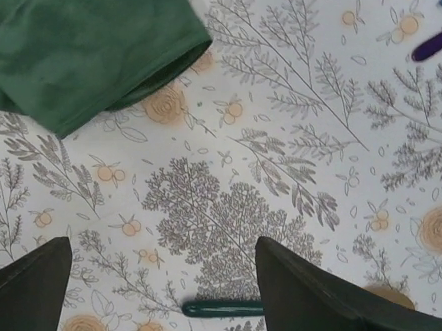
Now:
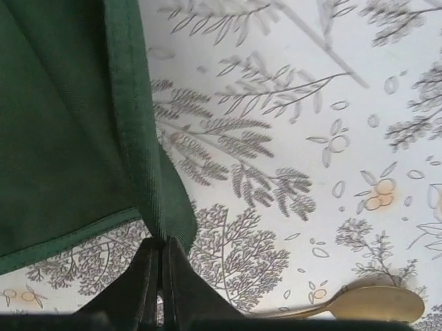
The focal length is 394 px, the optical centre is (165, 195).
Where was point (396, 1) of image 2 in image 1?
[381, 109]
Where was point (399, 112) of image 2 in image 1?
[387, 167]
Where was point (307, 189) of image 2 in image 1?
[335, 208]
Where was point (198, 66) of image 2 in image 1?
[281, 126]
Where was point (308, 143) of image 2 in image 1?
[336, 178]
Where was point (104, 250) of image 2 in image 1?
[209, 230]
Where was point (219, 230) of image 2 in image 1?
[280, 228]
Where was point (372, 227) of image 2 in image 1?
[375, 243]
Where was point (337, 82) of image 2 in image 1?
[352, 145]
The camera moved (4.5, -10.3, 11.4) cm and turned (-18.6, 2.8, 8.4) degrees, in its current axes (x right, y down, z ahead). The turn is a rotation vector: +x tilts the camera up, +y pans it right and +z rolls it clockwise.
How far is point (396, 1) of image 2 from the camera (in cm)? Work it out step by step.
In image 1: (381, 109)
Lens distortion: small
Corrected for the turn = (381, 109) rotated by (18.6, -2.8, -8.4) degrees = (360, -71)
Parallax in y = -71 - 1 = -72 px
Pixels from centre = -71 - 195 = -266 px
Depth = (focal length * move down - pixels from centre * move ahead) / parallax = (394 * (-10.3) - (-266) * 11.4) / (-72) = (-4058.2 - (-3032.4)) / (-72) = -1025.8 / (-72) = 14.2 cm
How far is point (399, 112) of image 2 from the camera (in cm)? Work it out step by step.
In image 1: (387, 167)
Lens distortion: small
Corrected for the turn = (387, 167) rotated by (18.6, -2.8, -8.4) degrees = (365, -1)
Parallax in y = -1 - 112 = -113 px
Pixels from centre = -1 - 195 = -196 px
Depth = (focal length * move down - pixels from centre * move ahead) / parallax = (394 * (-10.3) - (-196) * 11.4) / (-113) = (-4058.2 - (-2234.4)) / (-113) = -1823.8 / (-113) = 16.1 cm
